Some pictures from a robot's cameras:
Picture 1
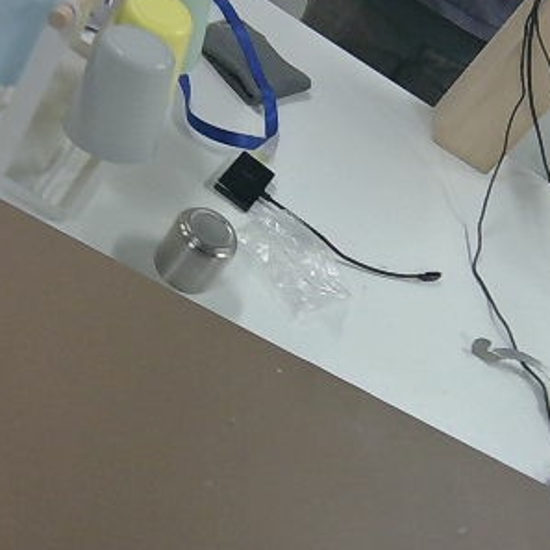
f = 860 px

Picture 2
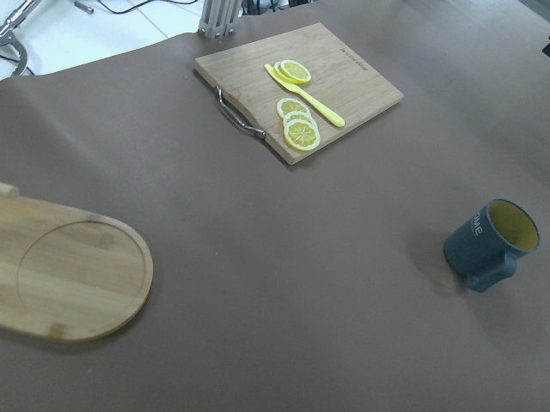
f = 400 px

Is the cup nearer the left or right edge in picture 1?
left
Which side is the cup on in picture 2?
right
